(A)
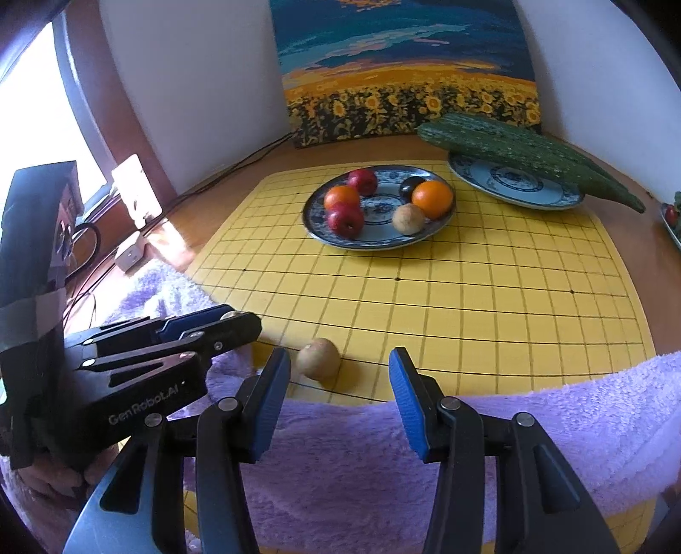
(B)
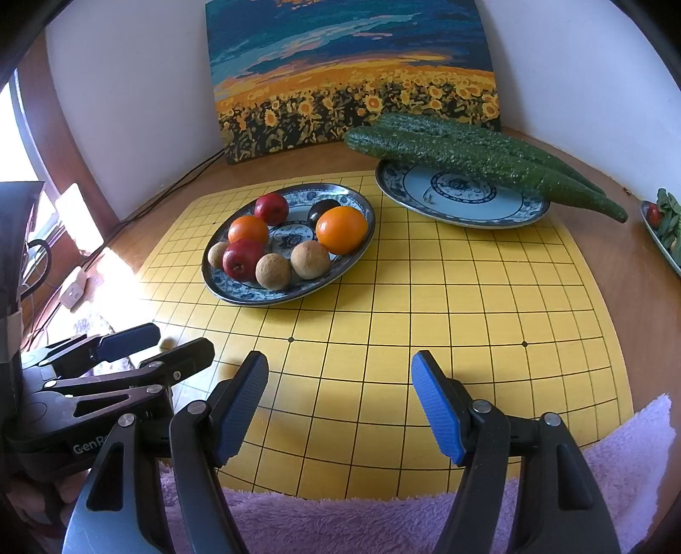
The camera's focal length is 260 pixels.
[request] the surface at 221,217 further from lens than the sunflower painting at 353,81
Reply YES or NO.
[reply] NO
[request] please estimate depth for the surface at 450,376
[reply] 0.123 metres
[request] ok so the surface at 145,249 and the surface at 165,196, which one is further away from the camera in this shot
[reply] The surface at 165,196
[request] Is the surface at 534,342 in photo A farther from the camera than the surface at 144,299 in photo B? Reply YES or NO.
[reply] NO
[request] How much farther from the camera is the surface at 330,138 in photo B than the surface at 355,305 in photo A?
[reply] 0.197 metres
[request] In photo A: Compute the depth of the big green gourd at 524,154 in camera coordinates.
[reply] 0.200 metres
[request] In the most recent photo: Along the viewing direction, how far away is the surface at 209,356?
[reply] 0.140 metres
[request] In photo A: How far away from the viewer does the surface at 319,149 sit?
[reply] 0.433 metres
